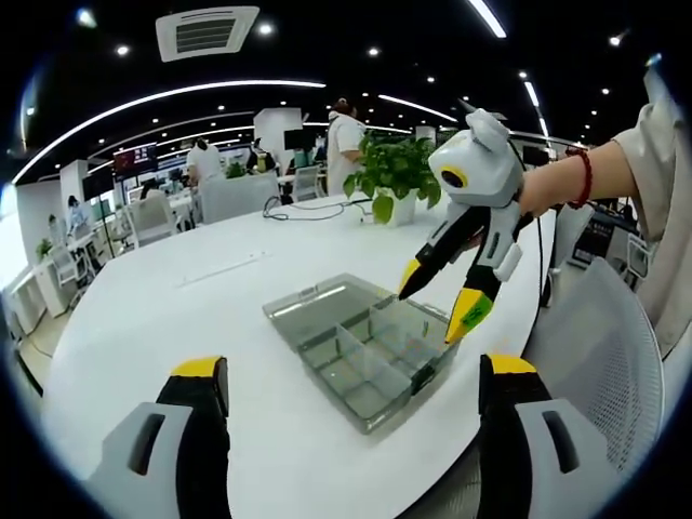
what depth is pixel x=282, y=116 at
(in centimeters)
469.7 cm
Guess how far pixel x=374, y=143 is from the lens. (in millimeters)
707 mm
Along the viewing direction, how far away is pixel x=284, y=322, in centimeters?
29.0 cm
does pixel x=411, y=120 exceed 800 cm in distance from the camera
Nope
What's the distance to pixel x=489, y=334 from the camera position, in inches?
10.9 in
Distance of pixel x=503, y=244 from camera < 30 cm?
Yep
